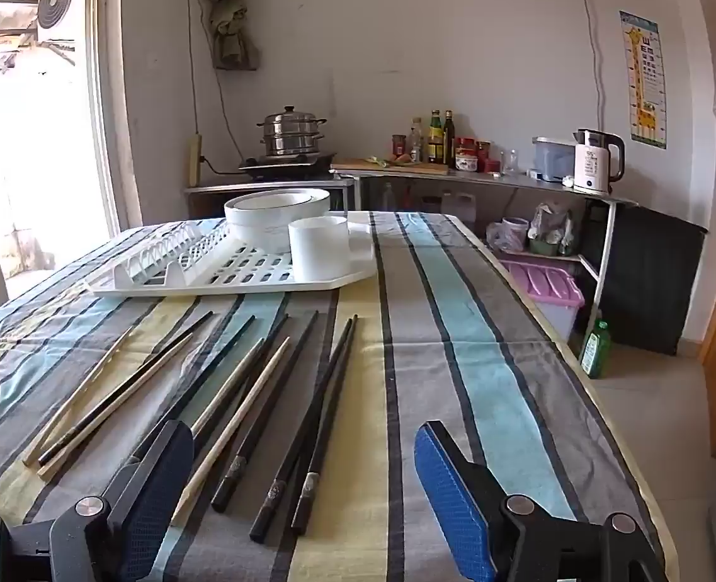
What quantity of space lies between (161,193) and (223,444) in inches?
57.49

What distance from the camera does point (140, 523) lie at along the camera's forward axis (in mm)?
61

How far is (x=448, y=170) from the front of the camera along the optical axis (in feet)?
4.94

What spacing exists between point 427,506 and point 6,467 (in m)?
0.28

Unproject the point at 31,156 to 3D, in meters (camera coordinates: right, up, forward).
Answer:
(-2.517, 1.182, 2.141)

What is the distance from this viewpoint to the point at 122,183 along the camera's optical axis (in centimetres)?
126.0

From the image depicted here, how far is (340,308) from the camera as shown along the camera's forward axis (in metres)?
0.39

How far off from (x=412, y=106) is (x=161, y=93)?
1.10 metres

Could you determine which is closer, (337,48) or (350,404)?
(350,404)

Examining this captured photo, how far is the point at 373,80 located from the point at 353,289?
1.58 metres

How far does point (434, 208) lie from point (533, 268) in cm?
51.4

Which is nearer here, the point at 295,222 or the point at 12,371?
the point at 12,371

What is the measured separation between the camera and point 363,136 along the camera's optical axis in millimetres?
1763

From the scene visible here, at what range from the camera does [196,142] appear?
4.841 ft

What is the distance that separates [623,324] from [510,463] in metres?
1.84

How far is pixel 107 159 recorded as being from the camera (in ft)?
3.89

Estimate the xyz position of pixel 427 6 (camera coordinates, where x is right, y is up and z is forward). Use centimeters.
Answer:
(38.3, 135.0, 146.0)

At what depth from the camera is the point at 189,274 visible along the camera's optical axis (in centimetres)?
44.1

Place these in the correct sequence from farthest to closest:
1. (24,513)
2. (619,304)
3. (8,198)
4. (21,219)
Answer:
(21,219) > (8,198) > (619,304) > (24,513)

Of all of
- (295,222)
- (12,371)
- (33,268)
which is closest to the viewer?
(12,371)

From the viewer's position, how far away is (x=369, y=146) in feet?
5.82

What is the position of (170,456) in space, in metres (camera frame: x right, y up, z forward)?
(-0.046, -0.041, 0.082)
